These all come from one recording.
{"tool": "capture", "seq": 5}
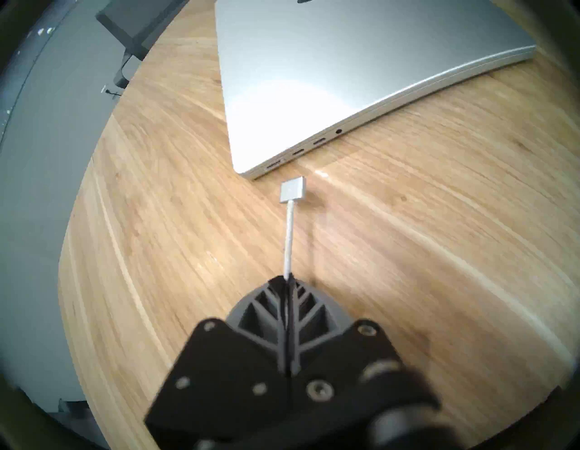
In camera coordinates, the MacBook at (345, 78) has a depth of 125 mm.
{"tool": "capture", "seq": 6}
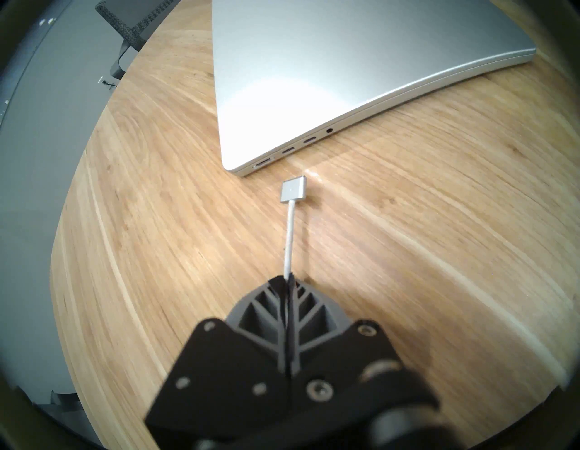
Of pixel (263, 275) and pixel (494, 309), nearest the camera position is pixel (494, 309).
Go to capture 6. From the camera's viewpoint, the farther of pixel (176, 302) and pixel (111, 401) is pixel (111, 401).
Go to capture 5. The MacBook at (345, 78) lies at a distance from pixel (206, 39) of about 253 mm.
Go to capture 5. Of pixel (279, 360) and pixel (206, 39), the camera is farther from pixel (206, 39).
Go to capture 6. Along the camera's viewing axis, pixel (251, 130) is 144 mm out.
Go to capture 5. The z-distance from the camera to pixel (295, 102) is 139 mm.
